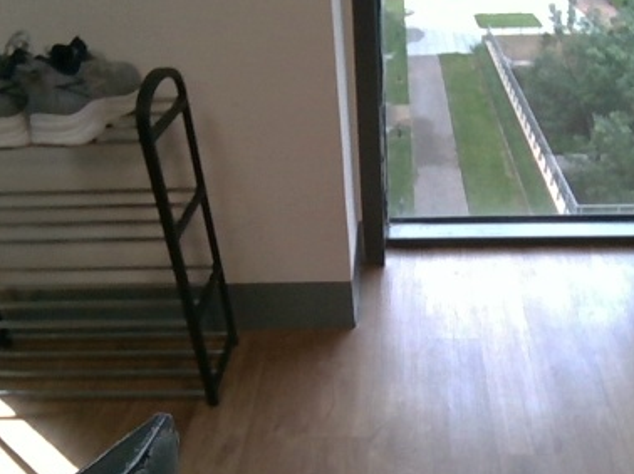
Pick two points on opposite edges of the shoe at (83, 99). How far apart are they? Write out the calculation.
Real span ≈ 13.7 cm
Edges: (71, 42), (92, 139)
Span in pixels = √((92 - 71)² + (139 - 42)²) = 99 px
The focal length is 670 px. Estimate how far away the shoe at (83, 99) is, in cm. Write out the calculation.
Depth = focal length × real span / span in pixels = 670 × 13.7 / 99 = 92.7 cm
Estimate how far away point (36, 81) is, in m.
0.866
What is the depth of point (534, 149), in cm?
152.5
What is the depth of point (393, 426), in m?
1.134
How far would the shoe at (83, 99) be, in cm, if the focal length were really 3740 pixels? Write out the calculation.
Depth = focal length × real span / span in pixels = 3740 × 13.7 / 99 = 517.6 cm
